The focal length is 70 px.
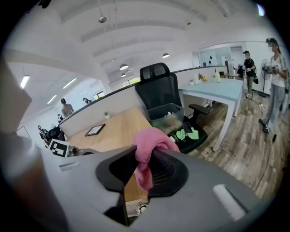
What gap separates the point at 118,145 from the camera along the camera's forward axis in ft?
1.157

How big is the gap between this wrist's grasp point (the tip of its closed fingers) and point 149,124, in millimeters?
323

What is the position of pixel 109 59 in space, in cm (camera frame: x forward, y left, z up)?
(352.8, 234.8, 361.9)

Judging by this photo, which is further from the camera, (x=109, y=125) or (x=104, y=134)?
(x=109, y=125)

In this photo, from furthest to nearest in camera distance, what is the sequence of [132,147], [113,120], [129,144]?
[113,120]
[129,144]
[132,147]

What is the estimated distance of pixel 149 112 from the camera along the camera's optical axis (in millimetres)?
806

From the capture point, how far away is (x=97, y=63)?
129.99 inches

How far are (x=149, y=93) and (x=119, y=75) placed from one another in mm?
5894

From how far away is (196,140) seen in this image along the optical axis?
0.512 m

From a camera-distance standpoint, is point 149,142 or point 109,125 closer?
point 149,142

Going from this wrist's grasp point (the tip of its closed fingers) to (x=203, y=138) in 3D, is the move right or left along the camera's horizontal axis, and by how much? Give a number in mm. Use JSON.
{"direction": "right", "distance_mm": 546}

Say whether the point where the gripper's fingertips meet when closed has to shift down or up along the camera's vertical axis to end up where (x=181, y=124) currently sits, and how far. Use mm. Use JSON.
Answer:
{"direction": "down", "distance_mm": 50}

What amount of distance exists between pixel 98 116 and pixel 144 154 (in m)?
0.903

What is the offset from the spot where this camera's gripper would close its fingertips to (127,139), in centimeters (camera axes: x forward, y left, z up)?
(26.6, 8.7, -9.4)

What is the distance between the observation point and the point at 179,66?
14.273 ft

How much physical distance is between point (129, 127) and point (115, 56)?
5288 mm

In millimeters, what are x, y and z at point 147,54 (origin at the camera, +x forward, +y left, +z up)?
(4572, -215, 4881)

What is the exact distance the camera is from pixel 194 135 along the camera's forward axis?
547 mm

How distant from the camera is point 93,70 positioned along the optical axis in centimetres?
289.5

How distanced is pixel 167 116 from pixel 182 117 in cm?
17.7

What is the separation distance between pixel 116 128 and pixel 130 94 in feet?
1.500

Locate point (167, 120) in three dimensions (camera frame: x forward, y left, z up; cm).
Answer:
(60.6, -21.4, -5.2)

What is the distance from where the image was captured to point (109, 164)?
54 mm

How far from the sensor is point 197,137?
52.0 cm

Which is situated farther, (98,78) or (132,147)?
(98,78)

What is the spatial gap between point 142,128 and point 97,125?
22.64 inches

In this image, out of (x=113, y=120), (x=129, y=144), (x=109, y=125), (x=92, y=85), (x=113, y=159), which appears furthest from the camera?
(x=92, y=85)
